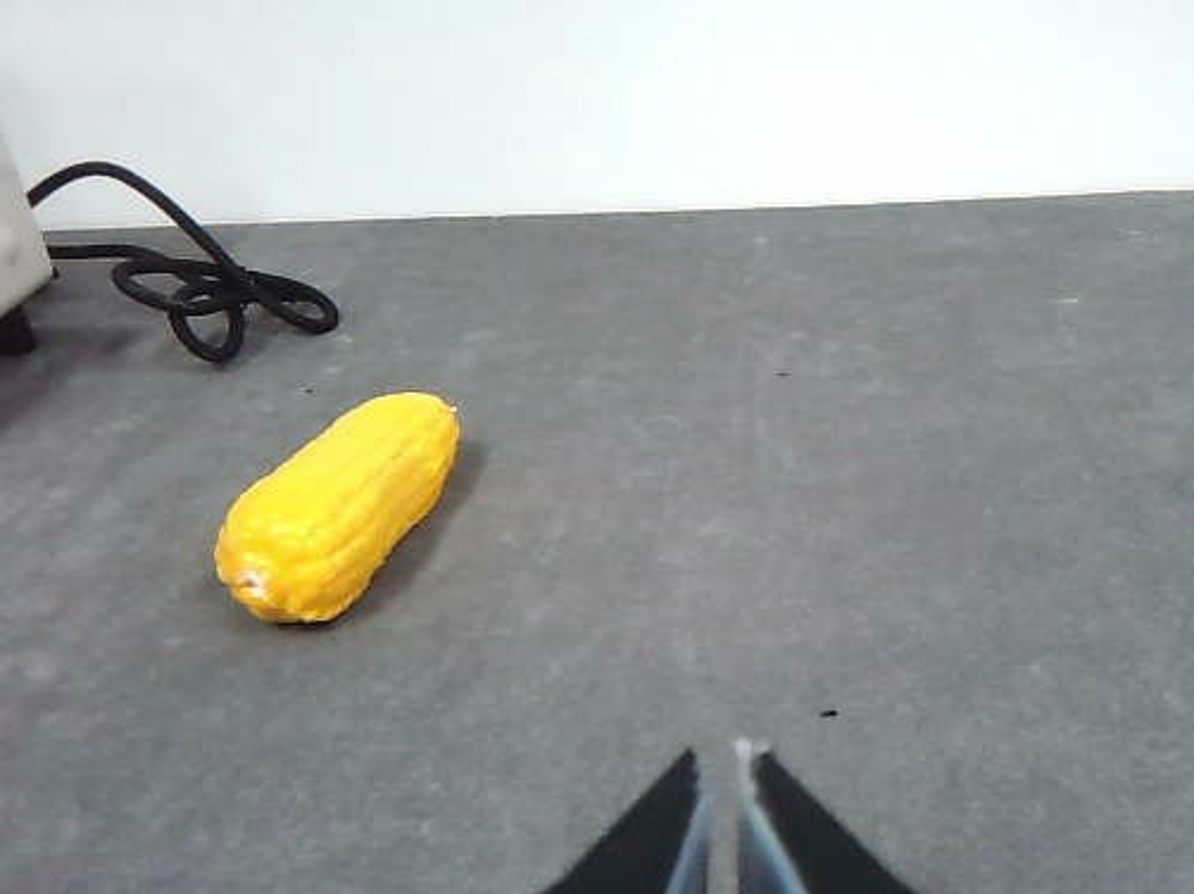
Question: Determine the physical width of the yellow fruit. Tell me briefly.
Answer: Looks like 0.044 m.

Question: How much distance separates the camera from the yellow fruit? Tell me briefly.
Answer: 0.329 m.

